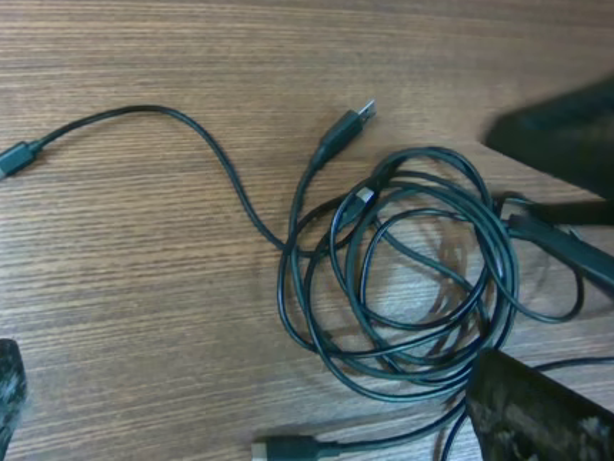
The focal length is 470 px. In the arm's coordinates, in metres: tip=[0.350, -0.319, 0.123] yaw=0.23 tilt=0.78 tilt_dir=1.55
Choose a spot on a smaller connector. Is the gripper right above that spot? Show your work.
Smaller connector: at (17, 156)
Spot straight below the gripper: (181, 354)
Offset right in the image ≈ -0.082 m
Offset up in the image ≈ 0.088 m
Image right, in the arm's axes = (cos(yaw), sin(yaw)) = (cos(0.23), sin(0.23)) = (0.974, 0.228)
Image up, in the arm's axes = (-sin(yaw), cos(yaw)) = (-0.228, 0.974)
Move = offset right * image right + offset up * image up = -0.082 * (0.974, 0.228) + 0.088 * (-0.228, 0.974) = (-0.100, 0.067) m
Target = tip + move = (0.350, -0.319) + (-0.100, 0.067) = (0.250, -0.252) m
Length of the move = sqrt((-0.100)^2 + 0.067^2) = 0.120 m
Lined up (within 0.02 m)? 0.120 >= 0.02, so no
